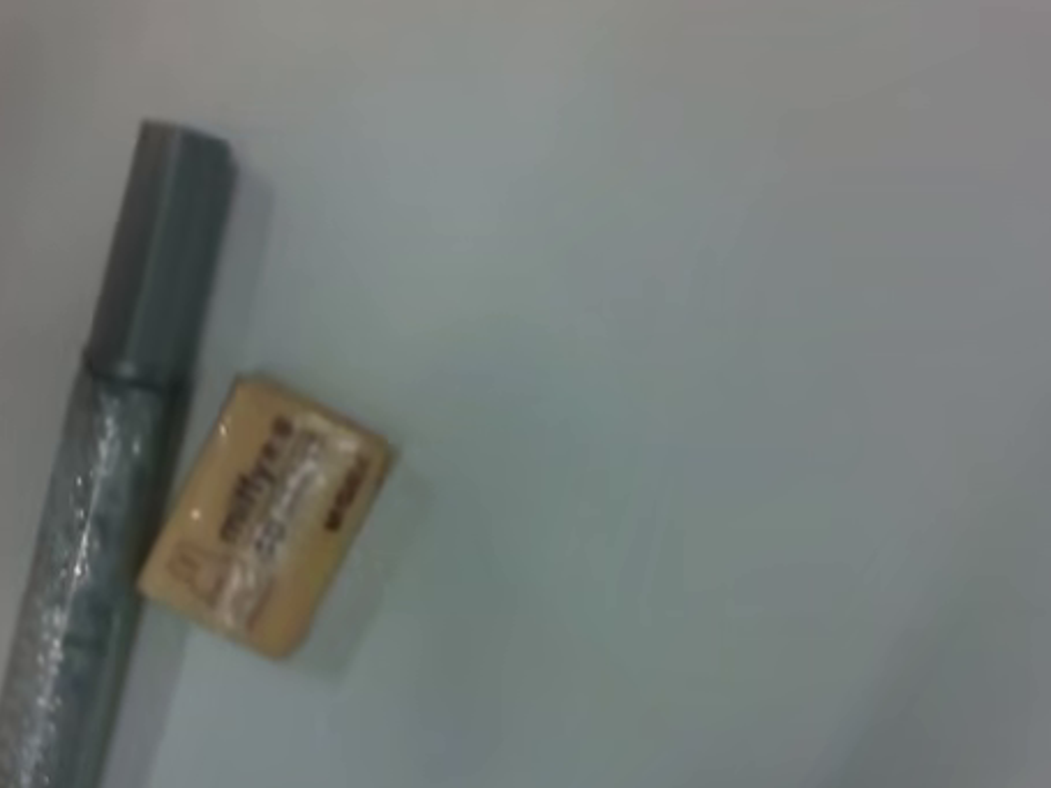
If the image were rotated 180 degrees, which side of the grey glitter glue stick at column 75, row 694 would the tan eraser at column 264, row 511 be on, left or right? Left
If the grey glitter glue stick at column 75, row 694 shifted slightly right in the frame, would the horizontal distance between the grey glitter glue stick at column 75, row 694 and the tan eraser at column 264, row 511 shrink? Yes
A curtain is raised over the photo from its bottom edge. Which of the tan eraser at column 264, row 511 or the grey glitter glue stick at column 75, row 694 gets covered first? The grey glitter glue stick
If you slide a sheet of paper up over the printed photo from its bottom edge, which of the tan eraser at column 264, row 511 or the grey glitter glue stick at column 75, row 694 gets hidden first? The grey glitter glue stick
